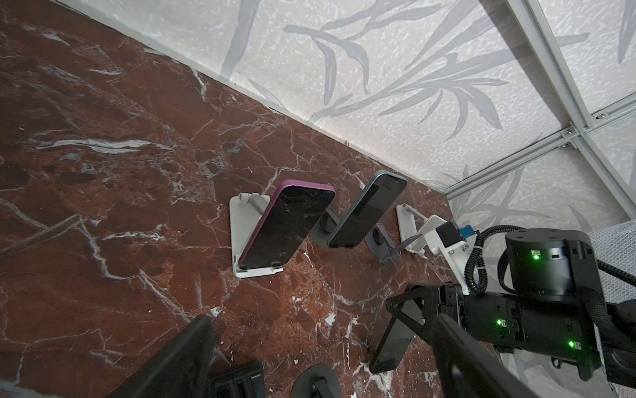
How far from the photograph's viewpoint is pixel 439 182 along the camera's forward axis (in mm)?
840

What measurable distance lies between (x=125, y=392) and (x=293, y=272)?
31.6 cm

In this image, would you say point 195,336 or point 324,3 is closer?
point 195,336

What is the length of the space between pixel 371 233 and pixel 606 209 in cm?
59.2

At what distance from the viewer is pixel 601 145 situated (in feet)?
1.929

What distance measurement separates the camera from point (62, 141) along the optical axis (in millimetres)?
270

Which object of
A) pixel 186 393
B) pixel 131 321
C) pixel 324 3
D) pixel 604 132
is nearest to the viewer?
pixel 186 393

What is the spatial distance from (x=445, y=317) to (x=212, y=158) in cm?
36.3

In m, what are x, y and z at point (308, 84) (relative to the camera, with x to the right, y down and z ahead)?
(-0.020, -0.226, 0.501)

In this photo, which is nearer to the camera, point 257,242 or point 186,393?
point 186,393

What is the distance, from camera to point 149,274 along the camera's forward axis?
27.0 centimetres

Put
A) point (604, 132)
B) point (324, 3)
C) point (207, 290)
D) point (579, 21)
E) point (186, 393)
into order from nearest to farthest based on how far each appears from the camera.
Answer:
point (186, 393), point (207, 290), point (324, 3), point (579, 21), point (604, 132)

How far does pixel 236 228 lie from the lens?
13.38 inches

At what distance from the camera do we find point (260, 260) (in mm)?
314

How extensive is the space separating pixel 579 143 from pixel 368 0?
0.666 metres

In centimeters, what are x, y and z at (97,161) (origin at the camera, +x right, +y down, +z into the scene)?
(-25.5, -4.1, 28.2)

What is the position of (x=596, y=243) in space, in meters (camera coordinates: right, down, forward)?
(0.628, 0.092, 0.529)

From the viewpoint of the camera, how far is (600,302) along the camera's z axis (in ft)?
0.720

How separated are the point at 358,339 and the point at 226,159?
1.126 feet

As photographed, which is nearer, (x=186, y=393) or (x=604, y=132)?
(x=186, y=393)

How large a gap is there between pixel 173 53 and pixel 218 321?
0.404 m

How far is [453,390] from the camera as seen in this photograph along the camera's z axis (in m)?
0.081

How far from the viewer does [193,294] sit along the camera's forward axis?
28.6 centimetres
